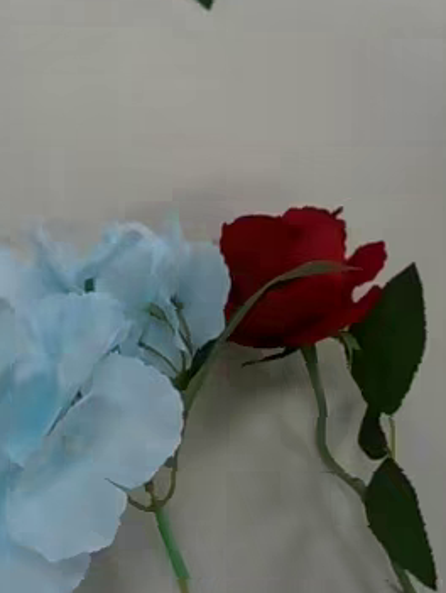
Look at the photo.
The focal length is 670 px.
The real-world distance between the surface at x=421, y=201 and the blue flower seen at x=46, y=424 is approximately 33.2 centimeters.
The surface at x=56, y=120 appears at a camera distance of 32.6 centimeters.
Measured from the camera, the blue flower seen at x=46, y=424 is 21.0 centimeters away.
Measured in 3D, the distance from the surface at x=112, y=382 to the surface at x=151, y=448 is 2.4 centimeters.
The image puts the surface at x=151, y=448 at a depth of 20.4 centimeters.
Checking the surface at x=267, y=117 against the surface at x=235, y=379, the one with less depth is the surface at x=235, y=379.
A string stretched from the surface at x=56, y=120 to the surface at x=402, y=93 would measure 27.6 centimeters.
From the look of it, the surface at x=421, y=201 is 45.9 centimeters from the camera.
